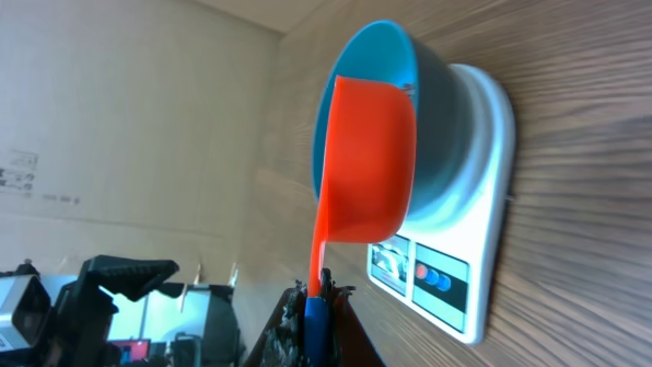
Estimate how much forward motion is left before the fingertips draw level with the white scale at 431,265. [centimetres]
17.2

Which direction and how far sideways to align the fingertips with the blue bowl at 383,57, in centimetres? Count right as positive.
5.0

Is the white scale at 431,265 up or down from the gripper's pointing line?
down

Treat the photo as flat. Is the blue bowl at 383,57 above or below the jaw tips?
above

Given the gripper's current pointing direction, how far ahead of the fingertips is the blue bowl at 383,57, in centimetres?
26.4

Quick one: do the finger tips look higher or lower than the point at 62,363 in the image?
higher

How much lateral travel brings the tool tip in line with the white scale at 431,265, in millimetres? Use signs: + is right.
89

